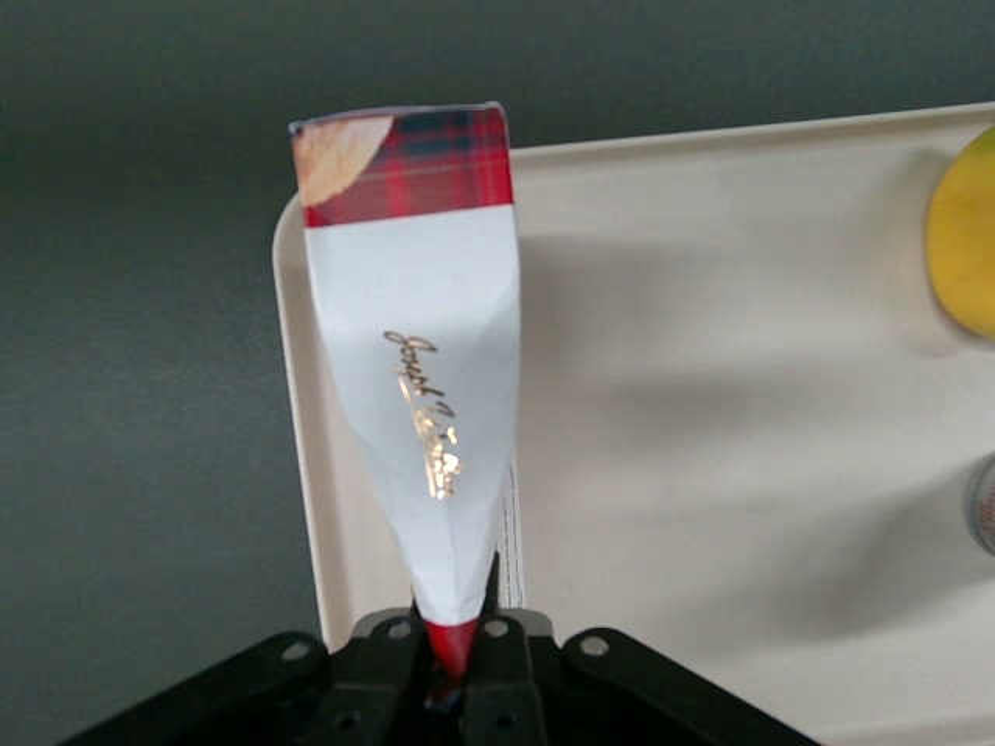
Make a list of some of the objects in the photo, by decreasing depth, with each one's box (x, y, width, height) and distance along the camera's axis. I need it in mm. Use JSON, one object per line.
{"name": "white tray", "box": [275, 104, 720, 642], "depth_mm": 254}
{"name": "yellow lemon", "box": [927, 127, 68, 212], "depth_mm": 232}

